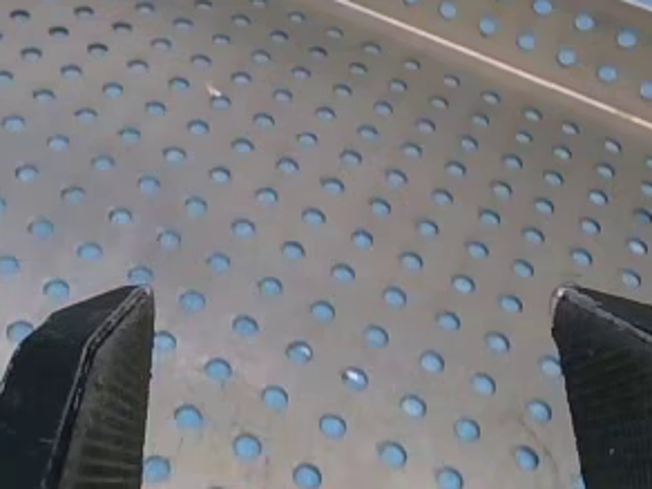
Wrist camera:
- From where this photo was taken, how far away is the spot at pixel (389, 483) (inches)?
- 7.9 inches
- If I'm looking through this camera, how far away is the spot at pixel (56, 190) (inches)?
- 9.3 inches
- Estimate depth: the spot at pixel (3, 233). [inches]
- 8.8 inches
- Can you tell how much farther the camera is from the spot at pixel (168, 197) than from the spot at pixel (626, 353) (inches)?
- 6.2 inches
